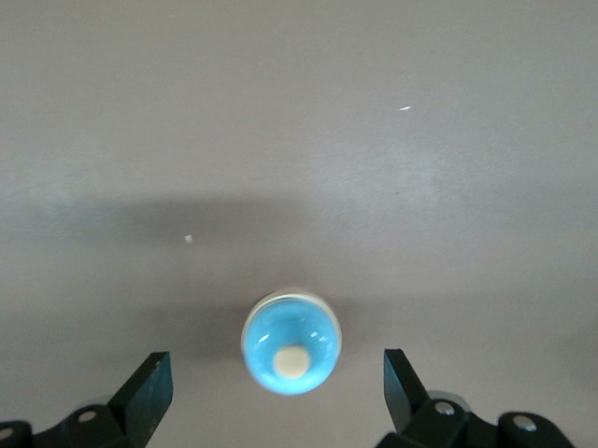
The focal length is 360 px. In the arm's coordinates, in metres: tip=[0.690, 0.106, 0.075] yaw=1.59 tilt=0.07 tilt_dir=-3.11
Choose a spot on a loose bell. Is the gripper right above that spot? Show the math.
Loose bell: pixel (291, 343)
Spot straight below the gripper: (282, 324)
Offset right in the image: about 0.006 m
Offset up in the image: about -0.009 m
Image right, in the arm's axes = (cos(yaw), sin(yaw)) = (cos(1.59), sin(1.59)) = (-0.019, 1.000)
Image up, in the arm's axes = (-sin(yaw), cos(yaw)) = (-1.000, -0.019)
Move = offset right * image right + offset up * image up = 0.006 * (-0.019, 1.000) + (-0.009) * (-1.000, -0.019) = (0.009, 0.006) m
Target = tip + move = (0.690, 0.106) + (0.009, 0.006) = (0.699, 0.112) m
Distance to move = sqrt(0.009^2 + 0.006^2) = 0.011 m
Lined up (within 0.02 m)? 0.011 < 0.02, so yes
